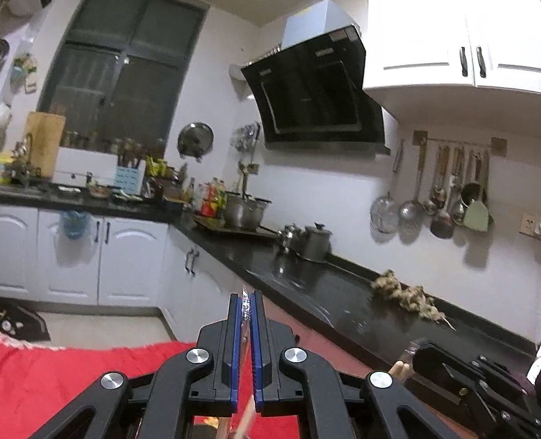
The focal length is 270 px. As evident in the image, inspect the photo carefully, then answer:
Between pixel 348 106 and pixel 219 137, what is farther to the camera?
pixel 219 137

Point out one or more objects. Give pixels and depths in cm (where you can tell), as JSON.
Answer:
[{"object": "black countertop", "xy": [352, 302], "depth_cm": 79.0}, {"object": "red cloth", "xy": [21, 390]}]

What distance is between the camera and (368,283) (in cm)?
107.6

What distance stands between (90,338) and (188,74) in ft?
6.942

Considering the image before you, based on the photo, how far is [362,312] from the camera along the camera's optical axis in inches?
28.55

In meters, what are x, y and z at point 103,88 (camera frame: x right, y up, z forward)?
(-1.321, 1.108, 1.736)

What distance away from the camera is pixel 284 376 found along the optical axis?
0.069m

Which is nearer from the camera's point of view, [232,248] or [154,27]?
[232,248]

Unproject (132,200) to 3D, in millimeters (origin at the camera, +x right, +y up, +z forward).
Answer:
(-975, 151, 1770)

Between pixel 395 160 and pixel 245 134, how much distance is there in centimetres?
130.4

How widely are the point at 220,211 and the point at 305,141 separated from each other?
0.780m

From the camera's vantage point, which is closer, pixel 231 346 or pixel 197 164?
pixel 231 346

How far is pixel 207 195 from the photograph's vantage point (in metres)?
1.894

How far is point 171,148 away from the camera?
2.051 meters

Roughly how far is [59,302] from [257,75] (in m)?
1.859

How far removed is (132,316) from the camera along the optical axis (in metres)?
1.565

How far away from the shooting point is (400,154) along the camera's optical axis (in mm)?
1092

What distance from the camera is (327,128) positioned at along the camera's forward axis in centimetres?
131.6
